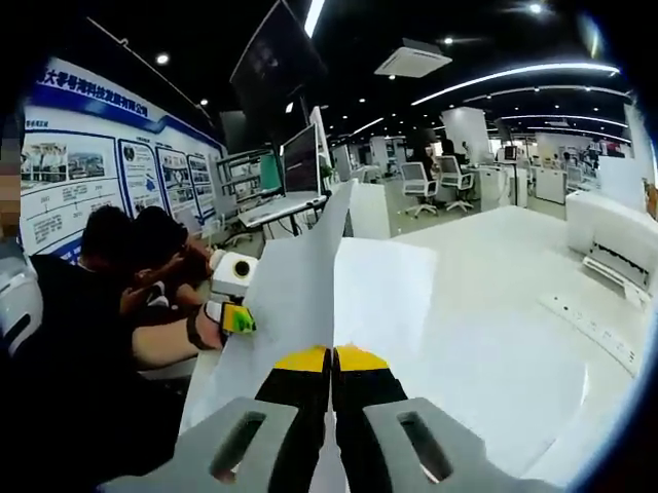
Assess if the point at (474, 182) is at a larger distance from the camera than the point at (459, 362).
Yes
Does the point at (293, 414) lie farther from the camera than the point at (218, 167)?
No
Give the range difference of the point at (250, 148) relative to the point at (244, 312).
Approx. 1137 mm
Distance of the point at (186, 347) relative to the point at (474, 182)?
Approx. 3977 mm
Work out how far the point at (186, 347) is from the camera's viewpoint.
Approx. 289 mm
How far does the point at (218, 167) sit from the point at (293, 414)?
Approx. 5478 mm
How far apart, point to point, are the point at (459, 362) and the point at (250, 148)?
Approx. 1595 mm
